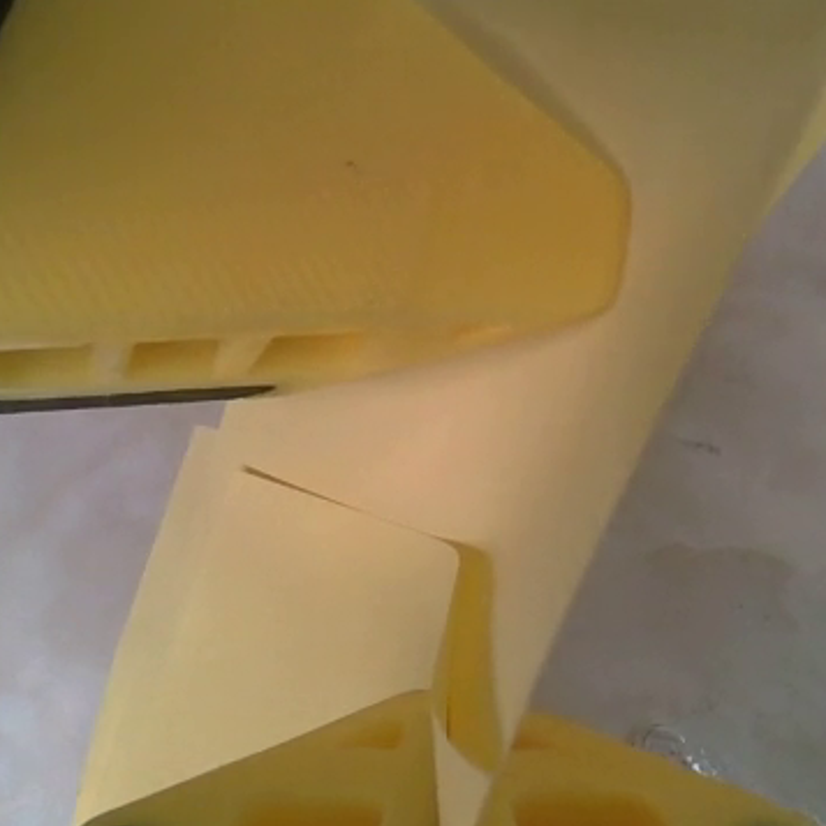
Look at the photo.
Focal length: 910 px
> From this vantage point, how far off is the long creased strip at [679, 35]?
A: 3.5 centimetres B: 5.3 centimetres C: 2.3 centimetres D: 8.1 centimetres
D
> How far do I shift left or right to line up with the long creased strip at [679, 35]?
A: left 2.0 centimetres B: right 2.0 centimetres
B
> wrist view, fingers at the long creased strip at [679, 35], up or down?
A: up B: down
A
